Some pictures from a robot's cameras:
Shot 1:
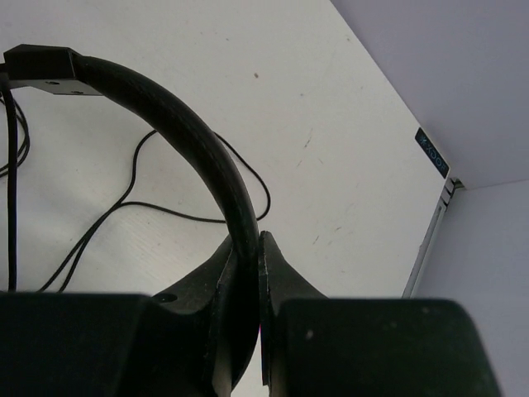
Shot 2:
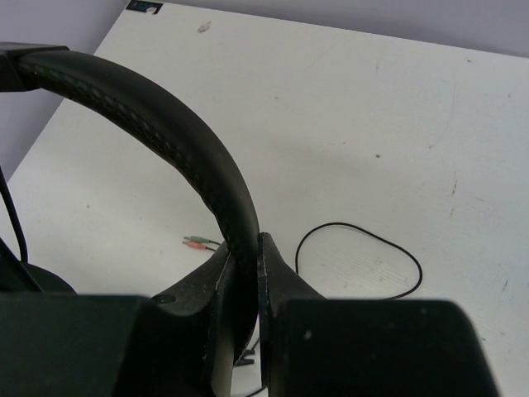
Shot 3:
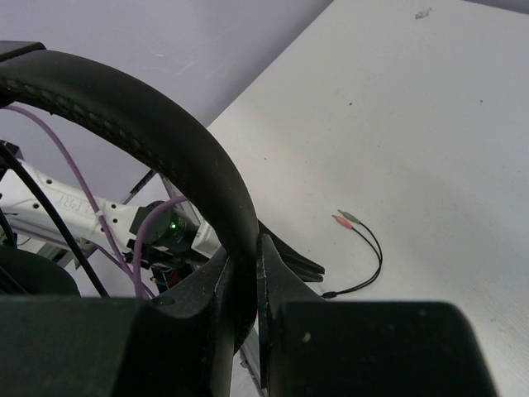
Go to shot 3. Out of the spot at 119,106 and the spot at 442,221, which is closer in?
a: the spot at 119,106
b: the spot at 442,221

a

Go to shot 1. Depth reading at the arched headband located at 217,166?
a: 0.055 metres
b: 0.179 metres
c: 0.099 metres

c

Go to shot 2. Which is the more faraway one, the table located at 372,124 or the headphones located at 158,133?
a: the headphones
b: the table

b

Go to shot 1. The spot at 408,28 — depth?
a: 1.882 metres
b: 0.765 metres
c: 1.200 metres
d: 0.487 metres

d

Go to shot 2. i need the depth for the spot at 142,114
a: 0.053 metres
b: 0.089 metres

b

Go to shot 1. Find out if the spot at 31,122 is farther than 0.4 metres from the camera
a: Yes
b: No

b

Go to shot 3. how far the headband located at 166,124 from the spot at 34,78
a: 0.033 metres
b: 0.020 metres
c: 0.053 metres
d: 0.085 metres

a

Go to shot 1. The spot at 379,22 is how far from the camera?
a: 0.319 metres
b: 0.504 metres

b

